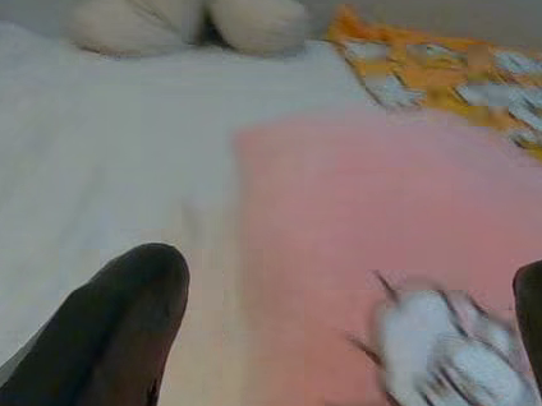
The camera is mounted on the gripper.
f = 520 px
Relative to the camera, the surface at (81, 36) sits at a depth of 103.7 cm.
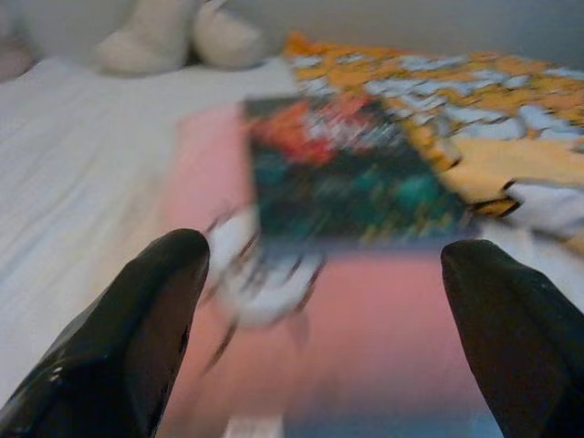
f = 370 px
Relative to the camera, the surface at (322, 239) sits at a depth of 22.2 cm.
